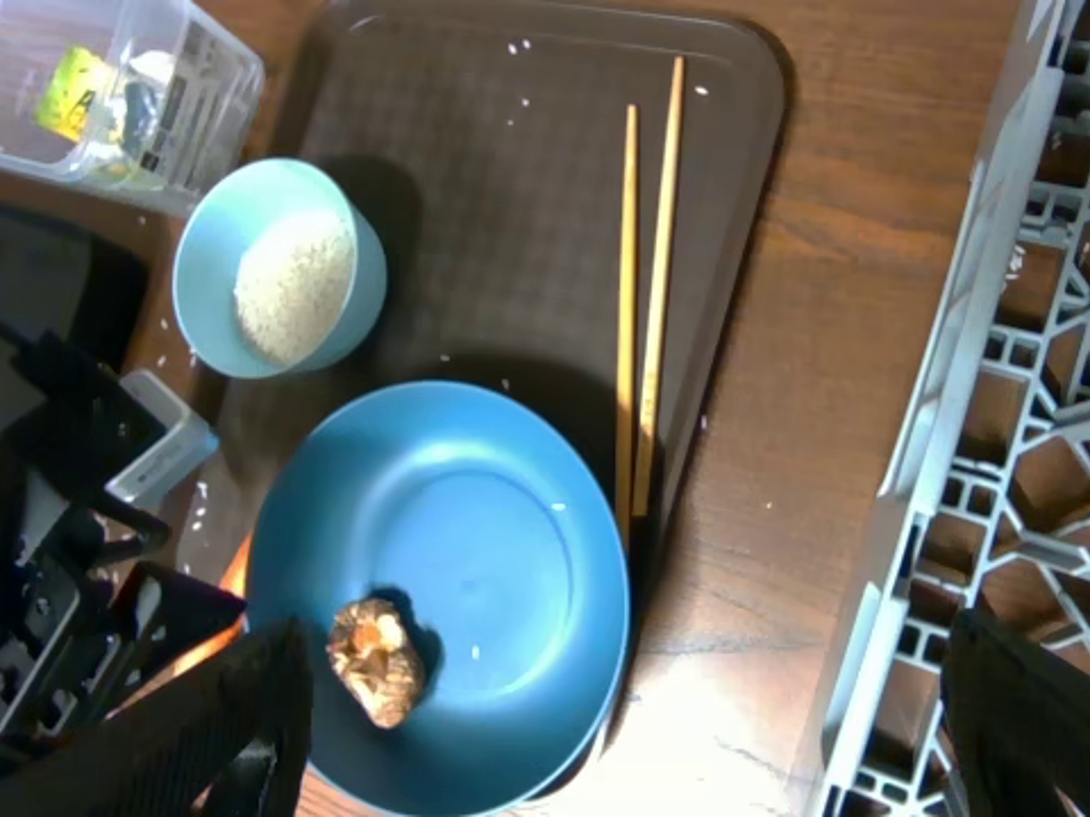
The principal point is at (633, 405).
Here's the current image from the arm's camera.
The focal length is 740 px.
Prompt: How is the brown food scrap positioned relative to the camera? Give its x, y, z in centimetres, where the axes are x right, y down, z forward.
Response: (-13.0, 13.0, 37.1)

Prompt: Please provide the camera-relative position of the light-blue cup as an (x, y, z) triple in centimetres, using the convention x right, y down, z forward.
Response: (-19.9, -12.2, 41.4)

